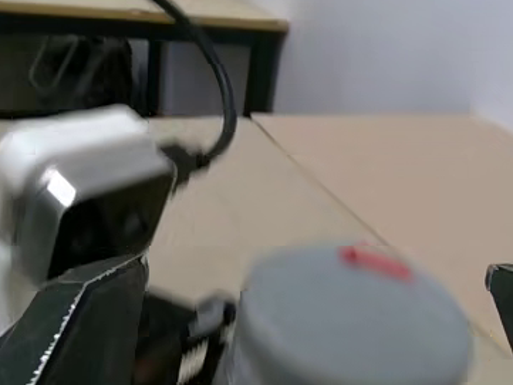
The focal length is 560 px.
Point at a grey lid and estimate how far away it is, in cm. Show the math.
Position in the image: (353, 330)
Edges: (239, 314), (468, 332)
Span in the image = sqrt((468 - 239)^2 + (332 - 314)^2) = 230 px
True span: about 4.7 cm
Depth = focal length * true span / span in the image = 560 * 4.7 / 230 = 11.4 cm
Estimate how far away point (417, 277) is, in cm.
12.6
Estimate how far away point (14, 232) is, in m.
0.144
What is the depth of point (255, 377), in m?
0.108
